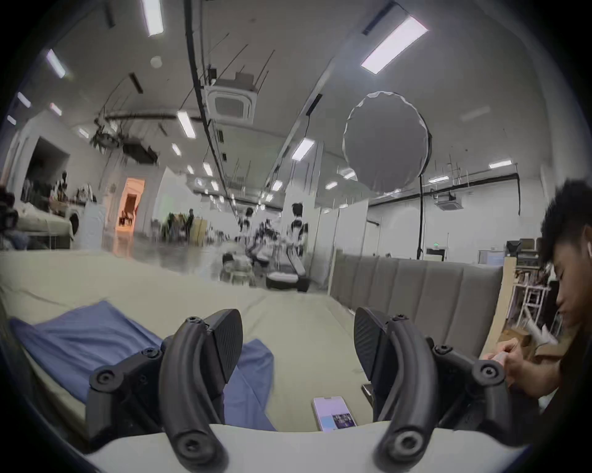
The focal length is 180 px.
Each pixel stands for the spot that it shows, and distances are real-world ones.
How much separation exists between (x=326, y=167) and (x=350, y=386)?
8.689m

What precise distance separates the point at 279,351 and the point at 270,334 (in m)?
0.104

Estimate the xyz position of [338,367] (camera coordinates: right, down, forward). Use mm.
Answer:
(122, 377, 405)

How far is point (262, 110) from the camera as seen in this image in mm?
4995

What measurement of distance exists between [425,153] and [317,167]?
6.422 meters

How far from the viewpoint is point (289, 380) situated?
0.329 metres

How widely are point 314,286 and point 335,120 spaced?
5.204m

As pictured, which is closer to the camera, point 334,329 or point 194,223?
point 334,329

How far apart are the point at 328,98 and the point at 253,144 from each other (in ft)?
14.053

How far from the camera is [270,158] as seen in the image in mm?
8061

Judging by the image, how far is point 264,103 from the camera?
4.696 metres

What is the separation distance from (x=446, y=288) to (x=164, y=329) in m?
0.918

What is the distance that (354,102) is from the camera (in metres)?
3.894

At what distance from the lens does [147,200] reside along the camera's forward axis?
540.6 cm

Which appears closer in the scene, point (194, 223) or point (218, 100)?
point (218, 100)

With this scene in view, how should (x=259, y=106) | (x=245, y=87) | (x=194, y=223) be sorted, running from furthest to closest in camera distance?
(x=194, y=223)
(x=259, y=106)
(x=245, y=87)

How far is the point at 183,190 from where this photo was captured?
22.519 ft

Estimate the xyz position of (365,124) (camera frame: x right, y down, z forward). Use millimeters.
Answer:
(570, -920, 1174)

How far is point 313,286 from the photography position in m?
3.708

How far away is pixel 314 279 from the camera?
4.136 metres

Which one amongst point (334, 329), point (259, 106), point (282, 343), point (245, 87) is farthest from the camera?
point (259, 106)

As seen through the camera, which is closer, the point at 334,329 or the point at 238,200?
the point at 334,329

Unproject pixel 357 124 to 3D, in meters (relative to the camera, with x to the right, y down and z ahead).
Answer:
(0.528, -0.962, 1.240)
